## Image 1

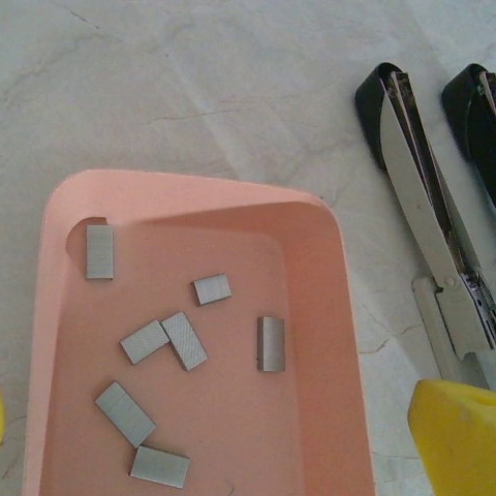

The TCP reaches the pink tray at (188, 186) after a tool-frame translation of 0.3 in to the left, 0.8 in up and 4.0 in forward.
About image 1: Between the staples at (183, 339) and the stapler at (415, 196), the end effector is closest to the staples.
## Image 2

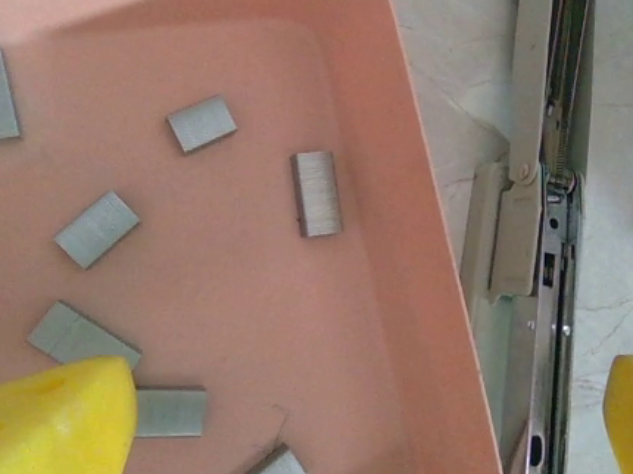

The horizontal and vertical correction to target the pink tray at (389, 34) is 0.2 in to the right and 1.4 in up.
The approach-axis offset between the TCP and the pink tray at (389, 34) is 3.7 in.
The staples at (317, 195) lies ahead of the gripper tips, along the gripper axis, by 3.7 in.
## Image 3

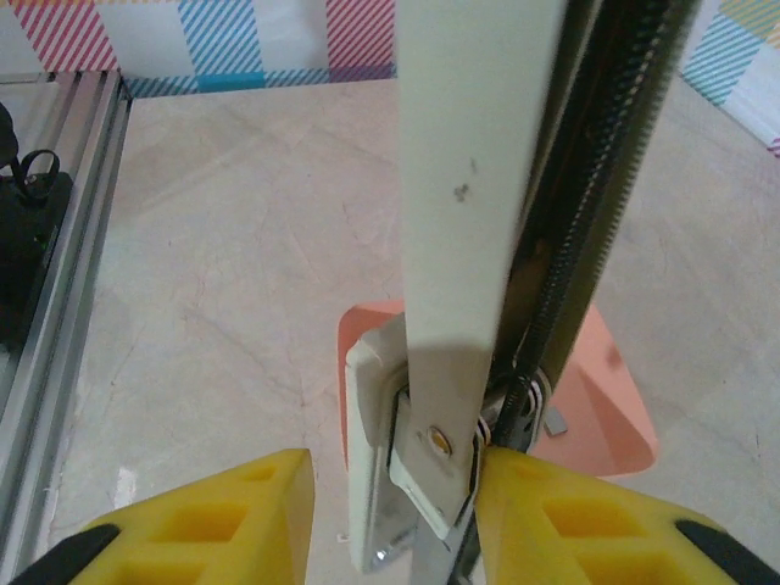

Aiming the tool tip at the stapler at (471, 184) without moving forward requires 0.3 in to the right and 2.4 in up.
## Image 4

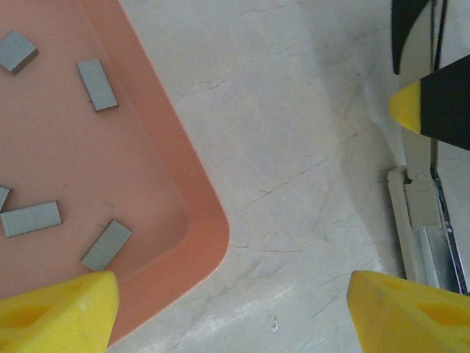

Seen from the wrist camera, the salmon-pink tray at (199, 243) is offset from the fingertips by 0.7 in to the left.
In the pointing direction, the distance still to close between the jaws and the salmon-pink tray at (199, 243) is 2.5 in.
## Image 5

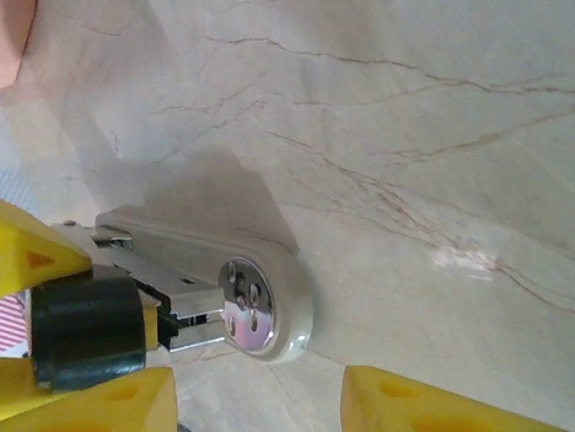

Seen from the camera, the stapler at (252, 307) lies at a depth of 5.6 in.
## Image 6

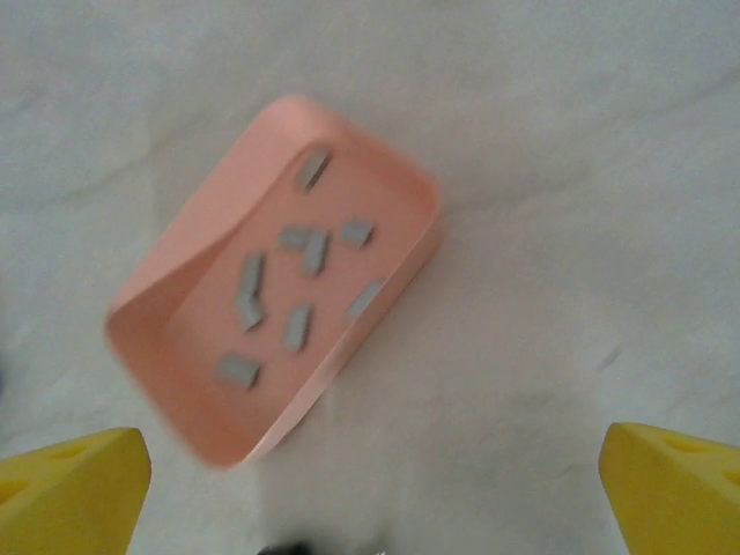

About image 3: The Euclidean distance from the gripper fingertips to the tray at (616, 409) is 10.5 in.
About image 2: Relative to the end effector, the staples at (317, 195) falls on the left.
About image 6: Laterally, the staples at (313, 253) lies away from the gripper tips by 1.3 in to the left.
